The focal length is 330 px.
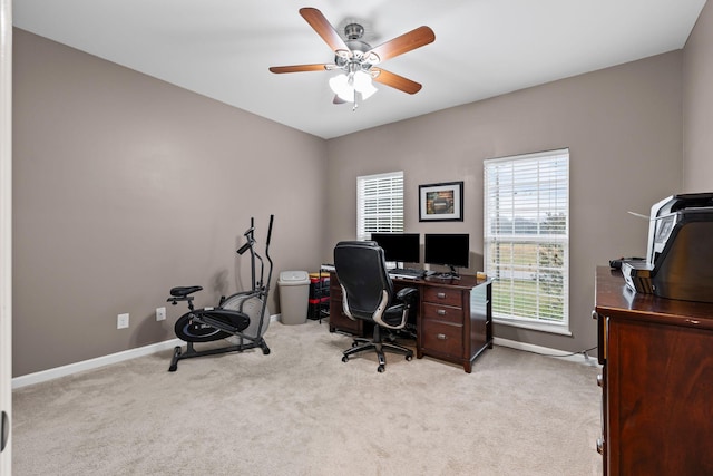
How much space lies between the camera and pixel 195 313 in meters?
3.05

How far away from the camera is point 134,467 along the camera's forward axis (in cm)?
172

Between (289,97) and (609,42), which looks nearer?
(609,42)

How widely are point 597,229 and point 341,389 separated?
104 inches

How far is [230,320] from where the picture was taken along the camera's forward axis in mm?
3152

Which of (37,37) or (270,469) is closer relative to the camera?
(270,469)

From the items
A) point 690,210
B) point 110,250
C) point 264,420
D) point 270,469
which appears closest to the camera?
point 690,210

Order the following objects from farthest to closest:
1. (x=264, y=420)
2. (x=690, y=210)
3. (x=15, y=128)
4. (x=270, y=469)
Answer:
(x=15, y=128) → (x=264, y=420) → (x=270, y=469) → (x=690, y=210)

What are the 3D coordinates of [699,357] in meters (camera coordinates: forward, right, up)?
(0.83, 0.86, -0.30)

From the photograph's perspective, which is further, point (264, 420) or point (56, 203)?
point (56, 203)

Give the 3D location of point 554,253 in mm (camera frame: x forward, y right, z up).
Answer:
(3203, 1924, -152)

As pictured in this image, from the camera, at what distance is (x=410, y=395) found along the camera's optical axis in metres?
2.46

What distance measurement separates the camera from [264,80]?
10.7 ft

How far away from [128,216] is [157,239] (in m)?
0.33

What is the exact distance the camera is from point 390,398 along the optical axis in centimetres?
241

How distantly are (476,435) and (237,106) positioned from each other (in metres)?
3.98

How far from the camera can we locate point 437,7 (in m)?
2.19

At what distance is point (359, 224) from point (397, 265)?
1045 millimetres

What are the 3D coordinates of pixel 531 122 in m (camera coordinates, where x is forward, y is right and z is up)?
(3.30, 1.76, 1.16)

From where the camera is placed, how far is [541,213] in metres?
3.26

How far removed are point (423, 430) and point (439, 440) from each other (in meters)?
0.12

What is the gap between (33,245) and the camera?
8.47 ft

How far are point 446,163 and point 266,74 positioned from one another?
7.11 feet
